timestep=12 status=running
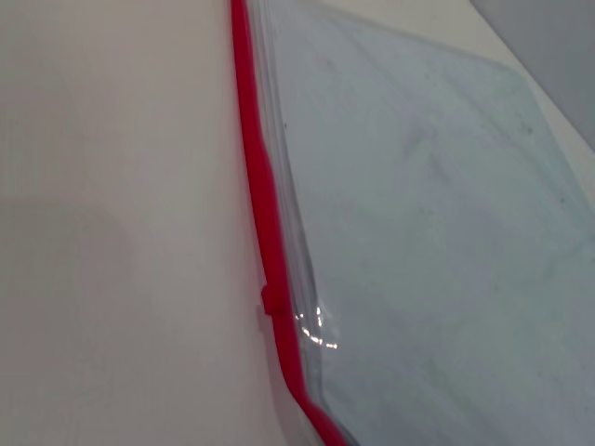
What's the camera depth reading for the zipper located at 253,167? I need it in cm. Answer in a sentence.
Its depth is about 25.8cm.
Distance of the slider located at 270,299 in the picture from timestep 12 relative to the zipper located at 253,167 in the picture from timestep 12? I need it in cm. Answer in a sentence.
They're about 6.6cm apart.
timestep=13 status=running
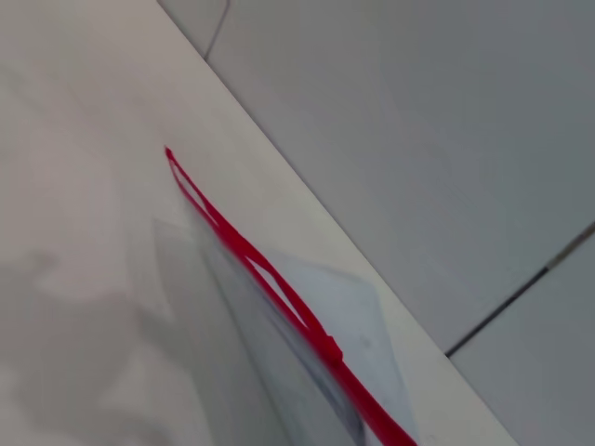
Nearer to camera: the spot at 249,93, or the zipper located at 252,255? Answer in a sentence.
The closer one is the zipper located at 252,255.
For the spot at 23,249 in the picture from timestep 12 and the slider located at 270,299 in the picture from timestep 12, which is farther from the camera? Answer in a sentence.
The slider located at 270,299 in the picture from timestep 12 is deeper.
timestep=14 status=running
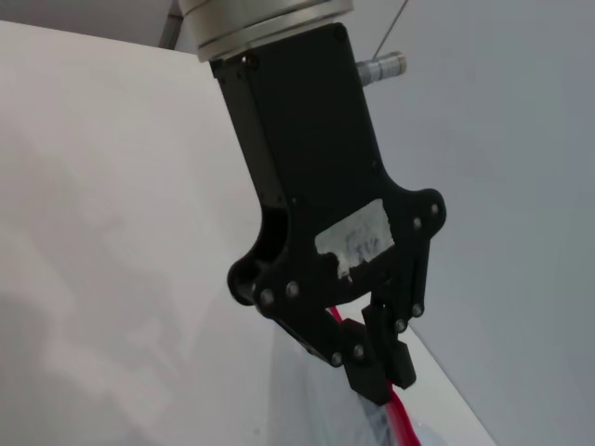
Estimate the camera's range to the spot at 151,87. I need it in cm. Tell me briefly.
Somewhere near 64.9cm.
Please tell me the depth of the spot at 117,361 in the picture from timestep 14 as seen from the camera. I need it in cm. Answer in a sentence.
That's 38.0cm.
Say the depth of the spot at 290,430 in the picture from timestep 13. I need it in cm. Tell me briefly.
Roughly 34.2cm from the viewpoint.
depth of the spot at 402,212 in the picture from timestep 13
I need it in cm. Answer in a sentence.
I'd estimate 48.2cm.
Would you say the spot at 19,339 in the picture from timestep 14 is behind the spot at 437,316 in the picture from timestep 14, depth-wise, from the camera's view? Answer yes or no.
No.
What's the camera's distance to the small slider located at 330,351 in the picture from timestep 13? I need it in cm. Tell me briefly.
Estimated at 40.5cm.
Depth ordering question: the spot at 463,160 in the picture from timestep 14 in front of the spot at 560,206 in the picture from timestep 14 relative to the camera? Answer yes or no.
No.
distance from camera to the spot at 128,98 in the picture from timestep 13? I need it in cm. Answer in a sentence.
That's 48.9cm.
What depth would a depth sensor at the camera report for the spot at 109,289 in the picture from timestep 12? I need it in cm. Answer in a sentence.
The camera is 19.8cm from the spot at 109,289 in the picture from timestep 12.
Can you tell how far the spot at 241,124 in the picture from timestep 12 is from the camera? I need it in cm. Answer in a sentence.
It's about 27.1cm away.
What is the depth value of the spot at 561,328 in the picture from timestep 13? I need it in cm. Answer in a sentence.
The camera is 40.8cm from the spot at 561,328 in the picture from timestep 13.
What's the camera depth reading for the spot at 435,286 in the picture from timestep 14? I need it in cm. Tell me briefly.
Roughly 54.7cm.
